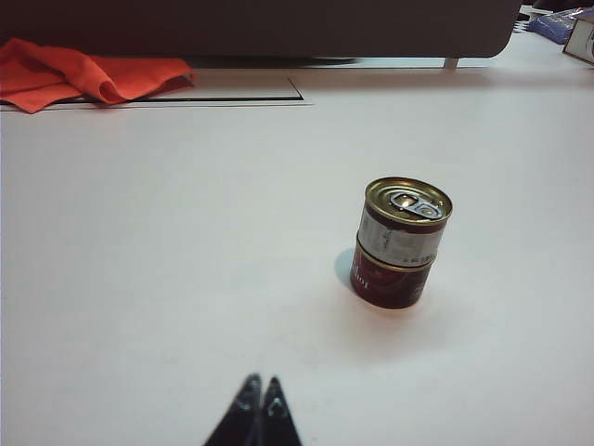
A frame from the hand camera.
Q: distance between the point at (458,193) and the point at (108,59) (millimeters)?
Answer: 501 mm
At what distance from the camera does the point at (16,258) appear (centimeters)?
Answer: 29.4 cm
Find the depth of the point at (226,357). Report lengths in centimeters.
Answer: 24.4 cm
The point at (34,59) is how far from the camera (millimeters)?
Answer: 543 mm
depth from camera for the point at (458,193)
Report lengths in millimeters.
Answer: 415 mm
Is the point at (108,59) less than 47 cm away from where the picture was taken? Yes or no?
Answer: No
